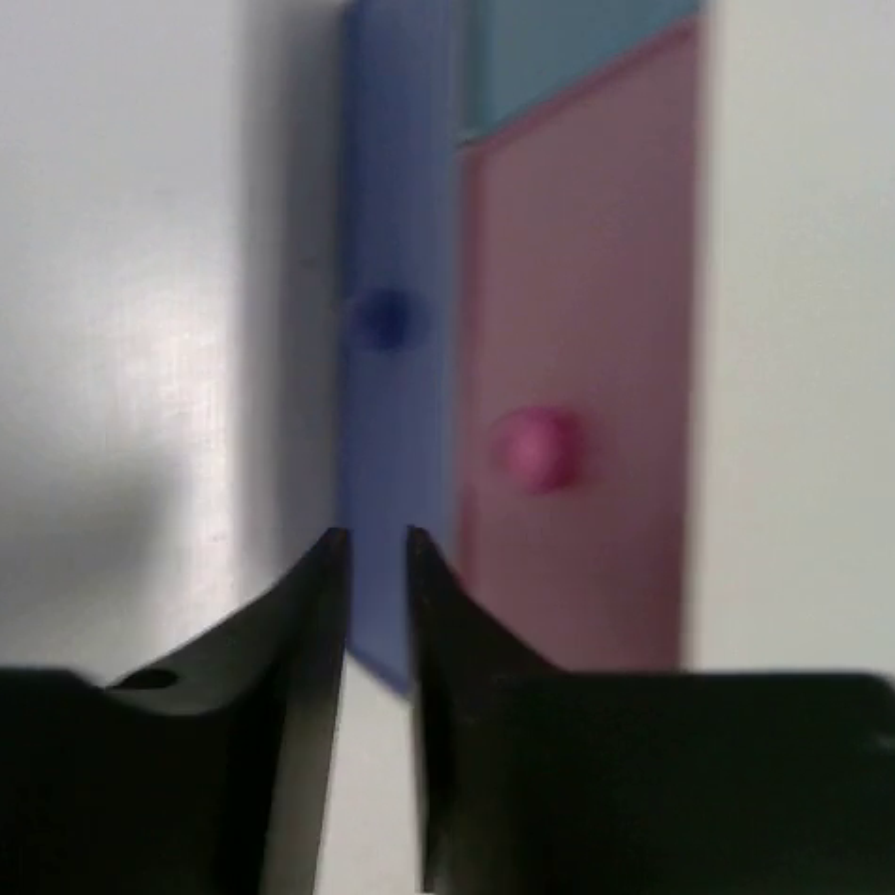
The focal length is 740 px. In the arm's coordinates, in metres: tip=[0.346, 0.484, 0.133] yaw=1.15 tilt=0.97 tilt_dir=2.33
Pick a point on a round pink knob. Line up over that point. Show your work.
Round pink knob: at (539, 443)
Spot straight below the gripper: (225, 506)
Offset right in the picture ≈ 0.036 m
Offset up in the picture ≈ 0.022 m
Picture right, in the arm's axes = (cos(yaw), sin(yaw)) = (cos(1.15), sin(1.15)) = (0.408, 0.913)
Picture up, in the arm's axes = (-sin(yaw), cos(yaw)) = (-0.913, 0.408)
Move = offset right * picture right + offset up * picture up = 0.036 * (0.408, 0.913) + 0.022 * (-0.913, 0.408) = (-0.005, 0.042) m
Target = tip + move = (0.346, 0.484) + (-0.005, 0.042) = (0.341, 0.526) m
Length of the move = sqrt((-0.005)^2 + 0.042^2) = 0.042 m
Lined up already (within 0.02 m)? 0.042 >= 0.02, so no
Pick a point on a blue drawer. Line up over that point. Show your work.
Blue drawer: at (400, 117)
Spot straight below the gripper: (225, 506)
Offset right in the picture ≈ 0.033 m
Offset up in the picture ≈ 0.115 m
Picture right, in the arm's axes = (cos(yaw), sin(yaw)) = (cos(1.15), sin(1.15)) = (0.408, 0.913)
Picture up, in the arm's axes = (-sin(yaw), cos(yaw)) = (-0.913, 0.408)
Move = offset right * picture right + offset up * picture up = 0.033 * (0.408, 0.913) + 0.115 * (-0.913, 0.408) = (-0.092, 0.077) m
Target = tip + move = (0.346, 0.484) + (-0.092, 0.077) = (0.254, 0.561) m
Length of the move = sqrt((-0.092)^2 + 0.077^2) = 0.120 m
Lined up already (within 0.02 m)? 0.120 >= 0.02, so no
